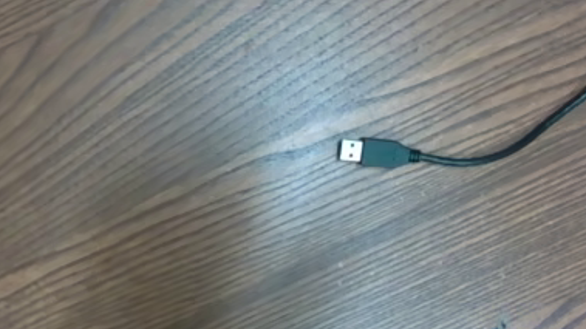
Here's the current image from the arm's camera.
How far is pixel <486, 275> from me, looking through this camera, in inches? The camera is 12.3 inches from pixel <486, 275>.
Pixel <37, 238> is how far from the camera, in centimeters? Roughly 28.8 centimeters from the viewpoint.
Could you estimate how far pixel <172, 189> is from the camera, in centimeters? It's 29.6 centimeters away.
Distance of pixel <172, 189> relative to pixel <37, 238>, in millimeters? Just about 87 millimeters.
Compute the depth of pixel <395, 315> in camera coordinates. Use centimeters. 30.6 centimeters from the camera.
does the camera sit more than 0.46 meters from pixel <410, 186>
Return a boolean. False
